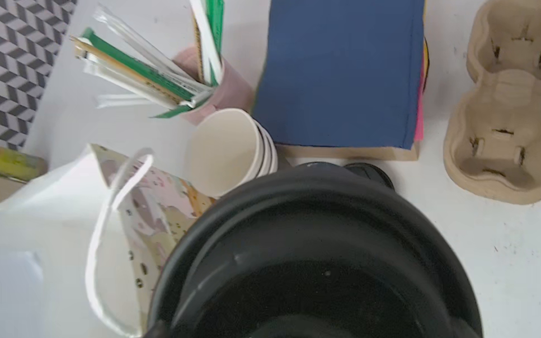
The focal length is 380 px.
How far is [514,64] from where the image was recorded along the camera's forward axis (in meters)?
0.406

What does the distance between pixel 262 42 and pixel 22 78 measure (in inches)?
21.06

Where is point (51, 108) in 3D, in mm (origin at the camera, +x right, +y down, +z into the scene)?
(-410, -108, 698)

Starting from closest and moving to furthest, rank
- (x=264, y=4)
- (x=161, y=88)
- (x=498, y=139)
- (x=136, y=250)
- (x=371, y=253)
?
(x=371, y=253)
(x=136, y=250)
(x=498, y=139)
(x=161, y=88)
(x=264, y=4)

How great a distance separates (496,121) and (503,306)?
0.170 m

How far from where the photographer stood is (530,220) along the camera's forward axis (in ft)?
1.285

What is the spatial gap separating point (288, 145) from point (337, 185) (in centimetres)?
35.7

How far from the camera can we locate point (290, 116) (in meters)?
0.454

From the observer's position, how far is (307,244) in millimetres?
85

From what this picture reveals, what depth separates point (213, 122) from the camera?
0.407 m

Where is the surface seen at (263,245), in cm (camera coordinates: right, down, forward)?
(-0.1, 1.6, 8.6)

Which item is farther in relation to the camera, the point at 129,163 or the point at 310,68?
the point at 310,68

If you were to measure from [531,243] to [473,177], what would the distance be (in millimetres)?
100

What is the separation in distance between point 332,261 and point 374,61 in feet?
1.266

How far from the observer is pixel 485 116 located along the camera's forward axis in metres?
0.377

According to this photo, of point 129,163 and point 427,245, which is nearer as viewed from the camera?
point 427,245

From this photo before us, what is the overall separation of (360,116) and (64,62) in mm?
610

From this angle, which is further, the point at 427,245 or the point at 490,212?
the point at 490,212

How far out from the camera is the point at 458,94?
1.477ft

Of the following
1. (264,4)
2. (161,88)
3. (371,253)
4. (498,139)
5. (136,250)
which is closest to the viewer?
(371,253)

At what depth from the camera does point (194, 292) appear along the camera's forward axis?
0.290 ft

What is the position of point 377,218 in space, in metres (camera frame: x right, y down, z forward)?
(0.026, 0.011, 0.092)

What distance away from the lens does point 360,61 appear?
436mm
